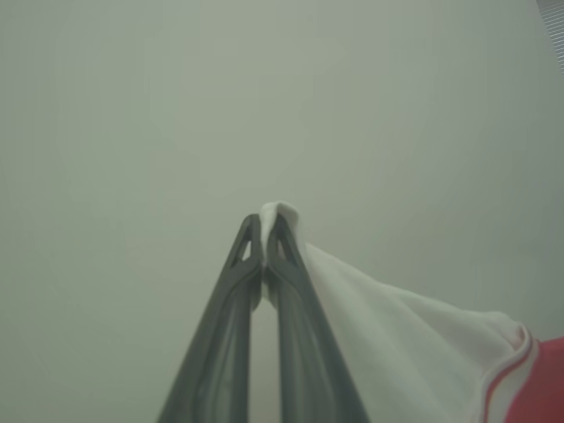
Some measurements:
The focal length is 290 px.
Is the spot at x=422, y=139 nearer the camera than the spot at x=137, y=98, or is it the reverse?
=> the spot at x=137, y=98
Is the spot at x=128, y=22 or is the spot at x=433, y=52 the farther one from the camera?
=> the spot at x=433, y=52
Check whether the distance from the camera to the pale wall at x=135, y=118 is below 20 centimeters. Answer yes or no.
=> no
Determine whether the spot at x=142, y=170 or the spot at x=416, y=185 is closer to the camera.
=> the spot at x=142, y=170
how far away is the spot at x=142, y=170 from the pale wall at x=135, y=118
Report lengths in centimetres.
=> 7.3 centimeters
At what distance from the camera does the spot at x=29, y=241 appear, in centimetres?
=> 35.5 centimeters
